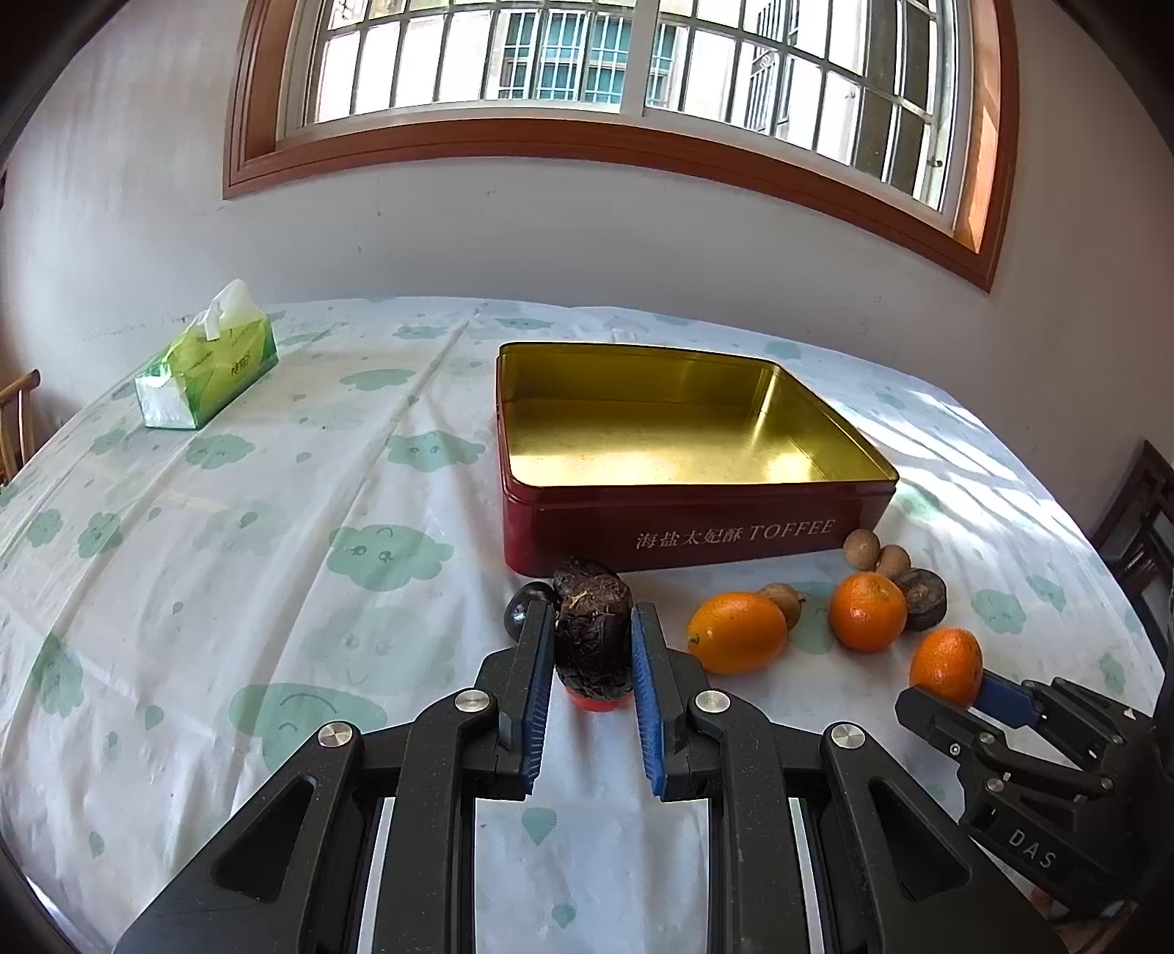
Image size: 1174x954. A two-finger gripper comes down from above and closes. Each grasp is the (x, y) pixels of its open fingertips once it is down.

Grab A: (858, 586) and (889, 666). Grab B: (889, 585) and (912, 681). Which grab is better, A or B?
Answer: A

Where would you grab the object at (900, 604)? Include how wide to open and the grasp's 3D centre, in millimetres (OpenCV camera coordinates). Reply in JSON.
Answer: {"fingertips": [[815, 585], [903, 663]], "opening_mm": 64, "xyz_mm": [136, 64, 192]}

